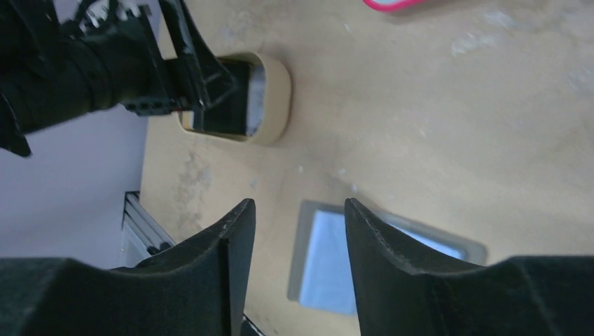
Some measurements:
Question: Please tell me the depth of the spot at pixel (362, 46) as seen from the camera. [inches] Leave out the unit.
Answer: 11.1

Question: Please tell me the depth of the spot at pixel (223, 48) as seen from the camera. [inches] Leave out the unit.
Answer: 16.8

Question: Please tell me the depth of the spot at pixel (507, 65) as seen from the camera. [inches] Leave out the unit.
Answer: 8.2

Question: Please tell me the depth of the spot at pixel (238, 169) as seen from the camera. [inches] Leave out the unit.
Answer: 16.2

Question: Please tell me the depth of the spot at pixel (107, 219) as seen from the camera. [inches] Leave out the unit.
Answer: 26.0

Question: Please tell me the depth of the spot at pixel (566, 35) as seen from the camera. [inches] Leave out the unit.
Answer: 7.4

